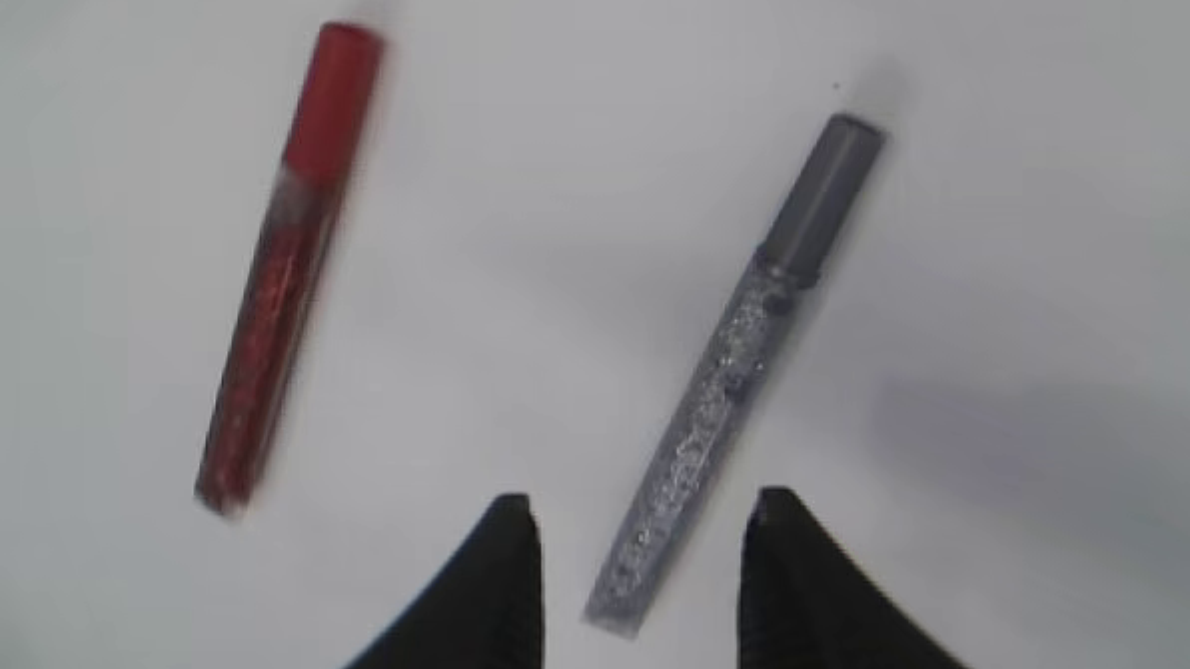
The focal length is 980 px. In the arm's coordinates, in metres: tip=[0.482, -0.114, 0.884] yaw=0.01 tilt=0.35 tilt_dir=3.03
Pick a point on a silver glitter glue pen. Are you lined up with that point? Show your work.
Silver glitter glue pen: pixel (739, 362)
Where the gripper would land: (769, 293)
Error right in the picture ≈ -0.004 m
Error up in the picture ≈ -0.015 m
Picture right, in the arm's axes = (cos(yaw), sin(yaw)) = (cos(0.01), sin(0.01)) = (1.000, 0.010)
Picture up, in the arm's axes = (-sin(yaw), cos(yaw)) = (-0.010, 1.000)
Move = error right × picture right + error up × picture up = -0.004 × (1.000, 0.010) + (-0.015) × (-0.010, 1.000) = (-0.004, -0.015) m
New position = tip + move = (0.482, -0.114) + (-0.004, -0.015) = (0.478, -0.129) m
Length of the move = √((-0.004)² + (-0.015)²) = 0.016 m
Lined up (within 0.02 m)? 0.016 < 0.02, so yes
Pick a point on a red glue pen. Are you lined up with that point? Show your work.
Red glue pen: pixel (290, 264)
Where the gripper would land: (769, 293)
Error right in the picture ≈ -0.111 m
Error up in the picture ≈ -0.007 m (measured parallel to the ground, though from here the point appears above the landing spot)
Picture right, in the arm's axes = (cos(yaw), sin(yaw)) = (cos(0.01), sin(0.01)) = (1.000, 0.010)
Picture up, in the arm's axes = (-sin(yaw), cos(yaw)) = (-0.010, 1.000)
Move = error right × picture right + error up × picture up = -0.111 × (1.000, 0.010) + (-0.007) × (-0.010, 1.000) = (-0.111, -0.008) m
New position = tip + move = (0.482, -0.114) + (-0.111, -0.008) = (0.371, -0.122) m
Length of the move = √((-0.111)² + (-0.008)²) = 0.111 m
Lined up (within 0.02 m)? 0.111 ≥ 0.02, so no
